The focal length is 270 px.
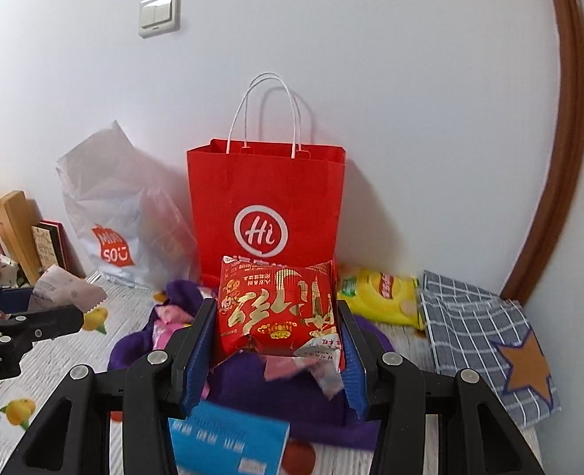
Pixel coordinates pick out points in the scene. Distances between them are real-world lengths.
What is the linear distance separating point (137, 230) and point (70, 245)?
54.2 centimetres

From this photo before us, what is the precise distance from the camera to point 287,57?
36.1cm

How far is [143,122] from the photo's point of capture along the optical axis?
1.448ft

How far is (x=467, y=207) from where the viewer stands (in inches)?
17.30

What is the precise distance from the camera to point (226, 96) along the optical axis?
1.326 ft

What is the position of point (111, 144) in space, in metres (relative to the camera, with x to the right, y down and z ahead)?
(-0.280, -0.147, 0.341)

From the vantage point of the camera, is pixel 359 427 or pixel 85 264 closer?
pixel 359 427

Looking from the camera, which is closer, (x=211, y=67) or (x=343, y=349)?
(x=343, y=349)

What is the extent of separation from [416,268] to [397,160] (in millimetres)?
230

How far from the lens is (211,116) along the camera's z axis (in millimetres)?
425

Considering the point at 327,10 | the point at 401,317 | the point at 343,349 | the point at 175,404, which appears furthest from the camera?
the point at 401,317

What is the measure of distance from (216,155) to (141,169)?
0.496ft

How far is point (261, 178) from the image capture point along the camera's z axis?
0.36 meters

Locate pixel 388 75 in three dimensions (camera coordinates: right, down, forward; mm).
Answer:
(155, -252, 353)

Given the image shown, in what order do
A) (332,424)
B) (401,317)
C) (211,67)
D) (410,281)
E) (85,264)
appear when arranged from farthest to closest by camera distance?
(85,264), (410,281), (401,317), (211,67), (332,424)

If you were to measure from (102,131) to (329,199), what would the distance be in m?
0.36

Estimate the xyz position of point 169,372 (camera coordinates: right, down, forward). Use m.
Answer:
(-0.036, 0.041, 0.069)

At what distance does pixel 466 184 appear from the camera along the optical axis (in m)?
0.42

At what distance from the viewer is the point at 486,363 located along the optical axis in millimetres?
335

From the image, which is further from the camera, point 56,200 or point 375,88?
point 56,200

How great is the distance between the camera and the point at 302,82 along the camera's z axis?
38.0cm

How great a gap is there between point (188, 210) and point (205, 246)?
5.08 inches

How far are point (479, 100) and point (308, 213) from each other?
0.36 metres
